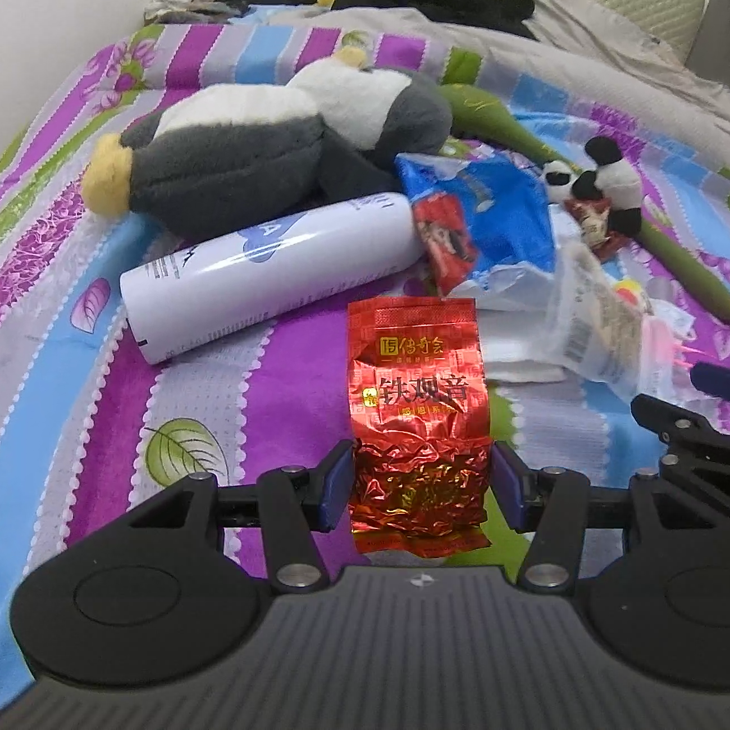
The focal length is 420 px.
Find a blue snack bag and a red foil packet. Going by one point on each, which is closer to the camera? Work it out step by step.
Blue snack bag: at (482, 219), depth ≈ 29.5 cm
Red foil packet: at (417, 388), depth ≈ 15.8 cm
Comparison: 15.8 < 29.5
Answer: red foil packet
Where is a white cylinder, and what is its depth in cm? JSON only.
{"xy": [217, 287], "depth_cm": 21.7}
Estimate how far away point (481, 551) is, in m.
0.183
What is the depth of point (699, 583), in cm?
4.9
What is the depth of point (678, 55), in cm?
130.8
